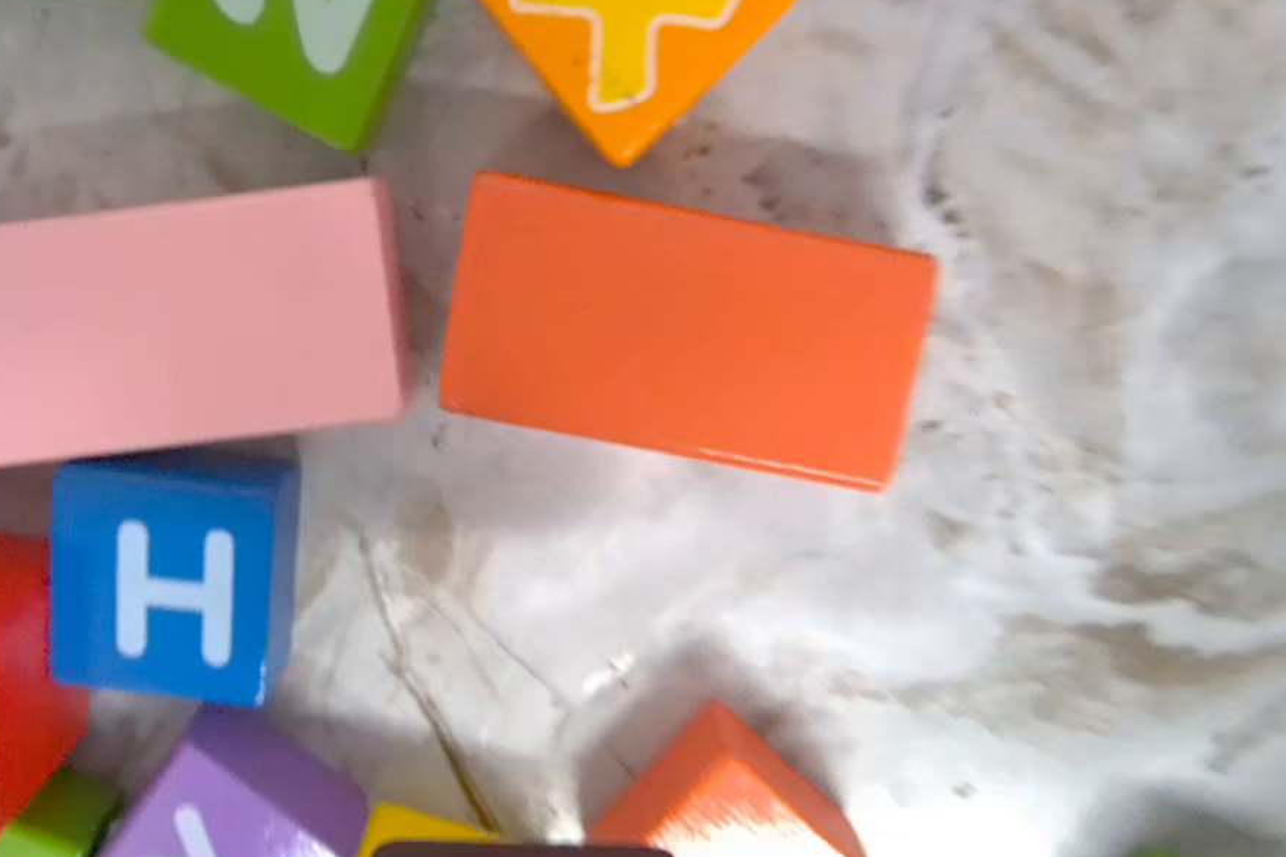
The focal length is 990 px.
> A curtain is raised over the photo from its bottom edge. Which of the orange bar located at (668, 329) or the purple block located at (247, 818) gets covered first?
The purple block
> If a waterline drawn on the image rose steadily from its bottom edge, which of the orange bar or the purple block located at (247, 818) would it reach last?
The orange bar
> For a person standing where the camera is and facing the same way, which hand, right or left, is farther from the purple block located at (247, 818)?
Right
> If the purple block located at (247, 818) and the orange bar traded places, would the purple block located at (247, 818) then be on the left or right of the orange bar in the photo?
Right
